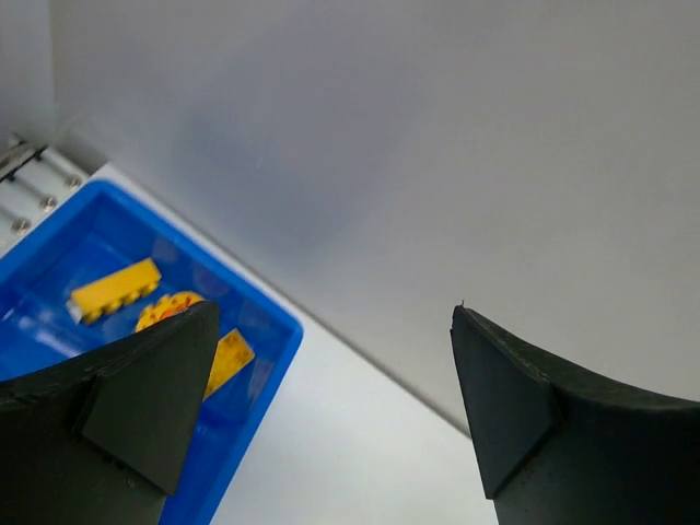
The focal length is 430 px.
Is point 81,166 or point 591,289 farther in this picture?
point 81,166

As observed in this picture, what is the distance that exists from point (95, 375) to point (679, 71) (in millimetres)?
240

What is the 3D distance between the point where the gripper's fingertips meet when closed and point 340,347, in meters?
0.341

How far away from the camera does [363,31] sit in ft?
0.729

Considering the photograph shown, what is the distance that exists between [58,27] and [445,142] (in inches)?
11.13

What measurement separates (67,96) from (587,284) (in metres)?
0.430

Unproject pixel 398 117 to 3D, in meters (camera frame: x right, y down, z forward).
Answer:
(0.029, -0.088, 0.252)

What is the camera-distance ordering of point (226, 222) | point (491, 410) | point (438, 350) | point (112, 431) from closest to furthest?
1. point (112, 431)
2. point (491, 410)
3. point (226, 222)
4. point (438, 350)

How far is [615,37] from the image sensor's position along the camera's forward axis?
182 millimetres

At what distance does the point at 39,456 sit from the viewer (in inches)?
2.56

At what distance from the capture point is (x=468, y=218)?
28.9cm

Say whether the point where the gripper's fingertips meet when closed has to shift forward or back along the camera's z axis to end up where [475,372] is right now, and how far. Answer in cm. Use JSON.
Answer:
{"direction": "back", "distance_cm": 2.9}

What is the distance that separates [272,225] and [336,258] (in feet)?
0.206

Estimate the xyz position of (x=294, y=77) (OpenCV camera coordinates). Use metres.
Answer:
(-0.033, -0.114, 0.259)

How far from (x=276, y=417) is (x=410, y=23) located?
348 mm

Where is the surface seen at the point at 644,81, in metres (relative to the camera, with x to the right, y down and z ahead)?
(0.132, -0.083, 0.190)

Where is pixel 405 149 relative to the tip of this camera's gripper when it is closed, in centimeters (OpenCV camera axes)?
(4.0, -9.0, 11.8)

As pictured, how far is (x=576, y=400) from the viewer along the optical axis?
6.8cm

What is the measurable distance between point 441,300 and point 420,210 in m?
0.099

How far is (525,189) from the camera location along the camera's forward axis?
0.837ft

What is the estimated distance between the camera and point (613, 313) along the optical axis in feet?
0.988

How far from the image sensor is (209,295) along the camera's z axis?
37.0 centimetres

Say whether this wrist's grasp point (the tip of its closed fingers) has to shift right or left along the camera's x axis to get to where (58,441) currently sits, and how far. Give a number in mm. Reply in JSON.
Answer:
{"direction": "left", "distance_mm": 41}

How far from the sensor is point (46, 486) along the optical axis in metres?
0.068

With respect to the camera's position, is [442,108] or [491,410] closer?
[491,410]

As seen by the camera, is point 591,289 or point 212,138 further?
point 212,138

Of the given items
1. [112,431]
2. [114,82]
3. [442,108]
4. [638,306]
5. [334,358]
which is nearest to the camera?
[112,431]
